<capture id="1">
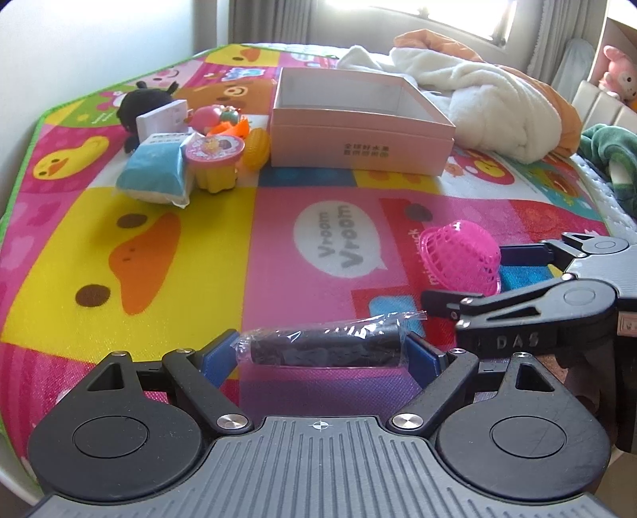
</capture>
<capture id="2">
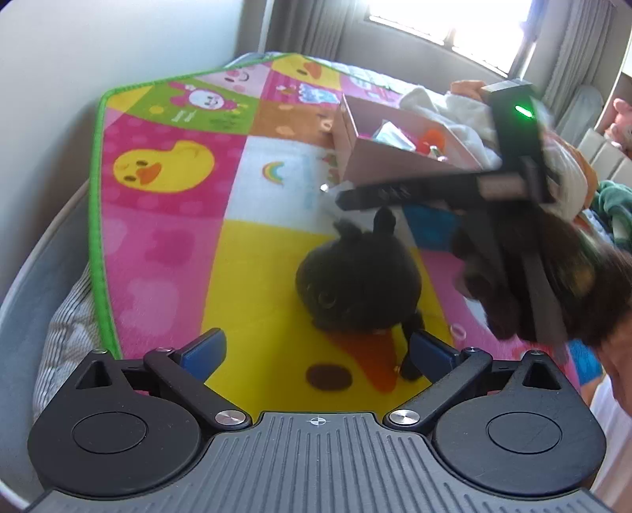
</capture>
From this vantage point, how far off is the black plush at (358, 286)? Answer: 0.171 metres
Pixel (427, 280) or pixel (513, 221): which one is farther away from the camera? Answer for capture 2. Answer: pixel (427, 280)
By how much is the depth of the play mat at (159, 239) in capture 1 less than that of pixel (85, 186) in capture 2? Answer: 0.073 metres
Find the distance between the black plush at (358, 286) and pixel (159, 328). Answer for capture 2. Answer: 0.129 metres
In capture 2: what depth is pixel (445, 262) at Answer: 0.294 metres
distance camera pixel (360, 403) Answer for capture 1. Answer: 0.143 metres
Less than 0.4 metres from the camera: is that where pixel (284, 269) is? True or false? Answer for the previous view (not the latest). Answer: true
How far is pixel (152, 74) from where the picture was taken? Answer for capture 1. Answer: 0.511 metres
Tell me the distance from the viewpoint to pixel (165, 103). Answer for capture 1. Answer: 0.311 metres
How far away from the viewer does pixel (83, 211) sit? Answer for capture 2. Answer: 0.254 metres
